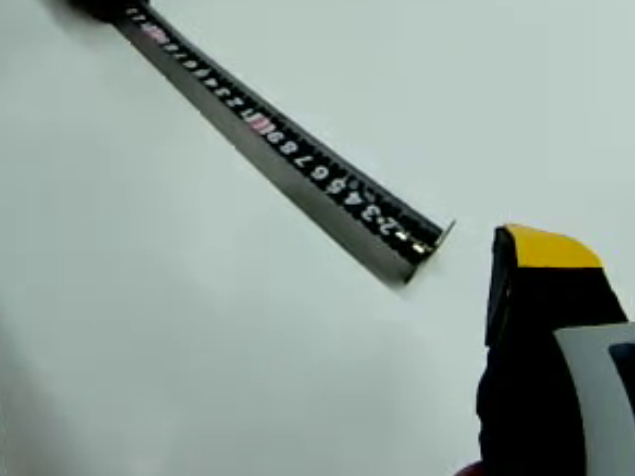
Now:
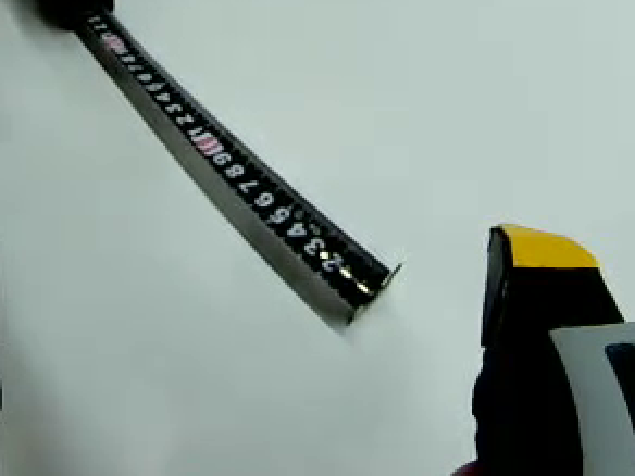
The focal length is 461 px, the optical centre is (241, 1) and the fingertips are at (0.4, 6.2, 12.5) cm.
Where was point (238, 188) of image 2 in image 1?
[294, 162]
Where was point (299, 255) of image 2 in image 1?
[358, 220]
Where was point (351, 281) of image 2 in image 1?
[407, 242]
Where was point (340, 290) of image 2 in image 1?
[399, 250]
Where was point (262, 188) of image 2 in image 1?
[316, 162]
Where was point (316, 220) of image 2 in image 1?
[370, 188]
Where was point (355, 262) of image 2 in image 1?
[409, 225]
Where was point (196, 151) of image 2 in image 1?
[250, 130]
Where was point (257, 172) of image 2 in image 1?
[310, 148]
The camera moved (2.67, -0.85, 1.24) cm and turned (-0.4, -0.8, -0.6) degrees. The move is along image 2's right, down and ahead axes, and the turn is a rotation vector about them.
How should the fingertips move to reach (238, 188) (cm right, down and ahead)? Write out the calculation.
Match in image 1: (294, 162)
Lens distortion: small
Without the rotation = (294, 162) rotated by (0.4, 0.8, 0.6) degrees = (299, 159)
Parallax in x = 299 - 238 = 61 px
Pixels from centre = 299 - 241 = 58 px
Depth = (focal length * move right - pixels from centre * move ahead) / parallax = (461 * 2.67 - 58 * 1.24) / 61 = (1230.87 - 71.92) / 61 = 1158.95 / 61 = 19.0 cm
Right of the camera ~ -0.1 cm
Down from the camera ~ 8.1 cm
From the fingertips = (right, down, depth) - fingertips = (-0.1, 8.1, 19.0) - (0.4, 6.2, 12.5) = (-0.5, 1.9, 6.5) cm
Between the fingers? no
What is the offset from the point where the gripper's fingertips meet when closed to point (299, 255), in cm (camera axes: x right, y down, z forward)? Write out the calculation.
Match in image 1: (358, 220)
Lens distortion: too large to triangulate
Depth by eye ~ 15.7 cm
Right of the camera ~ 2.2 cm
Down from the camera ~ 9.7 cm
From the fingertips = (right, down, depth) - fingertips = (2.2, 9.7, 15.7) - (0.4, 6.2, 12.5) = (1.8, 3.5, 3.2) cm
Between the fingers? no
